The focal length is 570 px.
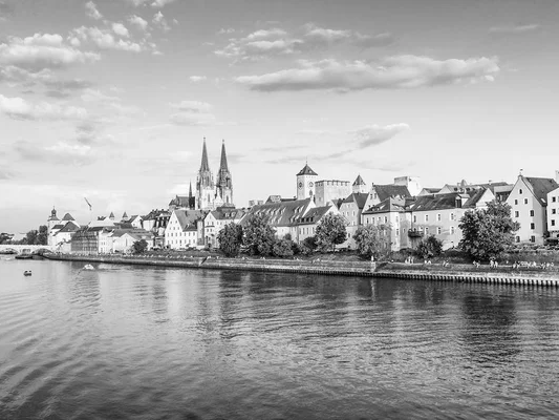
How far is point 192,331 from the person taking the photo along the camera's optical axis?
4047 centimetres

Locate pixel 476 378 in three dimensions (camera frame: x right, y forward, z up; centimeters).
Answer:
(932, 2676, -796)

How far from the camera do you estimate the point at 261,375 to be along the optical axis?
2833 centimetres

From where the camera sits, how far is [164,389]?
26.4m

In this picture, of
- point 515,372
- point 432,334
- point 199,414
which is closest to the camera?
point 199,414

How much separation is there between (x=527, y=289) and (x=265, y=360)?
38532 mm

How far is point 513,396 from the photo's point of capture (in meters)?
24.2

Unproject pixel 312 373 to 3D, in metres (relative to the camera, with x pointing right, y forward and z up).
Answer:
(1.62, 28.38, -8.13)

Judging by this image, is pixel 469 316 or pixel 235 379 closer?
pixel 235 379

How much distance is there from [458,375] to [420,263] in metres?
52.8

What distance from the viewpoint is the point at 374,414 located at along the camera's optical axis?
74.5ft

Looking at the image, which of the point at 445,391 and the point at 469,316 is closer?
the point at 445,391

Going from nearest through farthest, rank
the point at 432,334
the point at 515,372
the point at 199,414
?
the point at 199,414 → the point at 515,372 → the point at 432,334

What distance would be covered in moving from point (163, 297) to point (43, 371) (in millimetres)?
32161

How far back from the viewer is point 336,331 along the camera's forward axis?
3878cm

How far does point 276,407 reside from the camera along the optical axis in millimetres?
23678

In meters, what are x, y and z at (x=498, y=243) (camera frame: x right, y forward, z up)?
(26.85, 69.30, -4.05)

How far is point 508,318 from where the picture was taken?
136 feet

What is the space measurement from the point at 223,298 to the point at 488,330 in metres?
29.2

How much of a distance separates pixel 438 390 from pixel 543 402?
4266mm

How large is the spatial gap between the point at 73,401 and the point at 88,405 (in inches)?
38.6

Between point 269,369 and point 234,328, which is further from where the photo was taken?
point 234,328

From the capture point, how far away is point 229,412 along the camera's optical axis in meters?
23.2
